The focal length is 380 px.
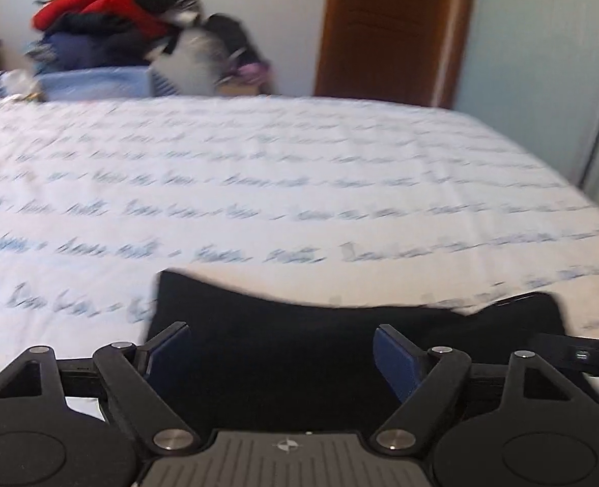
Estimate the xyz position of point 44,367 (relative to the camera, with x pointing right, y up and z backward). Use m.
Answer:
(-0.064, -0.031, -0.076)

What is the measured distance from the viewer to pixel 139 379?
80 millimetres

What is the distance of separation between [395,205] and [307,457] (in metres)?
0.37

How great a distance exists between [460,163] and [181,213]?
0.41 m

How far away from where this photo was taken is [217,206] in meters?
0.36

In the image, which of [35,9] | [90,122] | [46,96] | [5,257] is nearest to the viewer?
[5,257]

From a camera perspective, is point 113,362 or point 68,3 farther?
point 68,3

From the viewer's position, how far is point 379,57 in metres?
2.47

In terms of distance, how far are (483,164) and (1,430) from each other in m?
0.63

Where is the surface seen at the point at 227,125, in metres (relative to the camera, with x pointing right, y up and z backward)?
(-0.110, 0.181, -0.560)

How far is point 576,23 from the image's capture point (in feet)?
2.54

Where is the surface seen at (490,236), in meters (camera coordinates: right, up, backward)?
(0.203, 0.007, -0.370)

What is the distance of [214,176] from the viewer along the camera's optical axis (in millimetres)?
414

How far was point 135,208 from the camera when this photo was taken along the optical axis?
344 millimetres

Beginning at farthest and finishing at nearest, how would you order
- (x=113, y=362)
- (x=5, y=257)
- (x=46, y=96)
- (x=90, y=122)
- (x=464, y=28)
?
(x=464, y=28) > (x=46, y=96) > (x=90, y=122) > (x=5, y=257) > (x=113, y=362)

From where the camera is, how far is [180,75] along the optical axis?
183.0 cm

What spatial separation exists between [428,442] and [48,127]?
0.67 m

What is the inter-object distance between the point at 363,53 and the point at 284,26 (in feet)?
1.91

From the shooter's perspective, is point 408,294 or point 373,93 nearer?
point 408,294

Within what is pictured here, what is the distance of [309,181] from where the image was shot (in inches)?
16.73

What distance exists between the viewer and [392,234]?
0.36 meters

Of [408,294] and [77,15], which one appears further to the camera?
[77,15]

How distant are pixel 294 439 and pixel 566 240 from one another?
464 mm
